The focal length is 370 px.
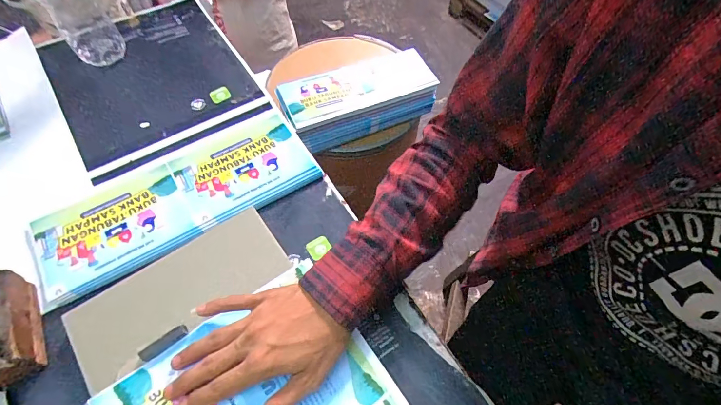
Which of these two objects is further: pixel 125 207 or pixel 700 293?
pixel 125 207

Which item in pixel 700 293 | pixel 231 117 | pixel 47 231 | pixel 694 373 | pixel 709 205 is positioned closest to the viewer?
pixel 709 205

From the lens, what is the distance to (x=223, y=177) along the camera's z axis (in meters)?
0.465

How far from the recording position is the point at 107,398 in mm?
333

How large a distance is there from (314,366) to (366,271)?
0.088 metres

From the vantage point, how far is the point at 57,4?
49.7 centimetres

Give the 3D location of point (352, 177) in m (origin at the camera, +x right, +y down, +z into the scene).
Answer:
(-0.018, -0.058, 0.850)

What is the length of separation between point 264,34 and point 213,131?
92.5 centimetres

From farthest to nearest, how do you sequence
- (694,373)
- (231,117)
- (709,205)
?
(231,117)
(694,373)
(709,205)

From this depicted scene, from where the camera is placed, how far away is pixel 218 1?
1.096m

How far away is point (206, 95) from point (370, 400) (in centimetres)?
45.3

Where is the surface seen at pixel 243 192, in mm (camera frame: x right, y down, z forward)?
(-139, -12, 451)

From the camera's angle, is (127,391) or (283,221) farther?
(283,221)

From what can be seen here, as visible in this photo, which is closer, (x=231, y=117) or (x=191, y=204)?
(x=191, y=204)

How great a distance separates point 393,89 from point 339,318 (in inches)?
22.79

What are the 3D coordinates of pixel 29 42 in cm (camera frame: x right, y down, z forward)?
(-49.0, -23.8, 58.3)

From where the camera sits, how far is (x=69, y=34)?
54.3 centimetres

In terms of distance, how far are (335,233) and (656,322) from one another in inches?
12.71

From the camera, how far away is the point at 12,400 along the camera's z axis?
0.356 meters

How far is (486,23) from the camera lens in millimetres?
1879

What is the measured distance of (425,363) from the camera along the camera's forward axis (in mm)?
375

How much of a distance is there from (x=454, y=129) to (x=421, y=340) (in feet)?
0.720

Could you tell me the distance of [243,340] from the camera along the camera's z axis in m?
0.316
